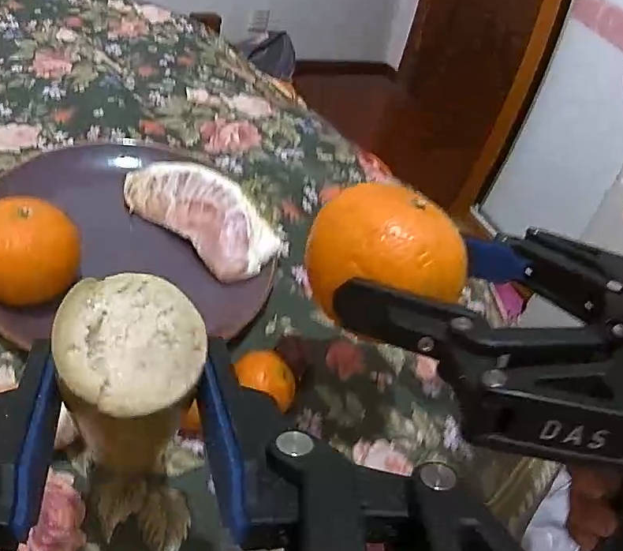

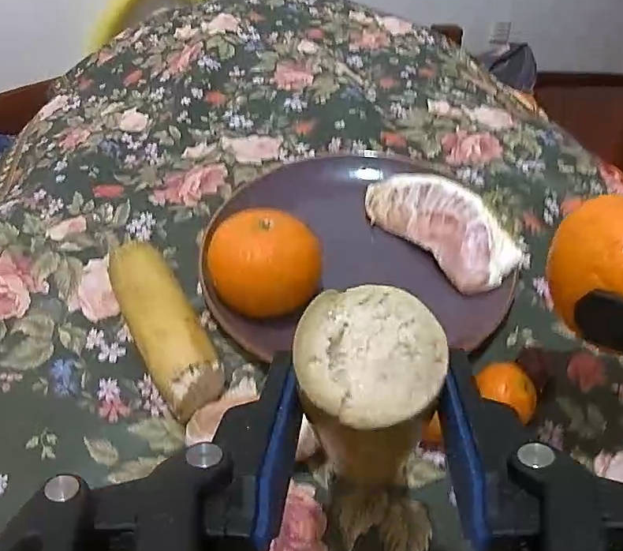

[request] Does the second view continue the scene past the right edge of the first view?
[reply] no
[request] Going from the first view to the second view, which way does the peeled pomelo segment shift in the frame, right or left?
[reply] right
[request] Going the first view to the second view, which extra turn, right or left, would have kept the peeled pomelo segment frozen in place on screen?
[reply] right
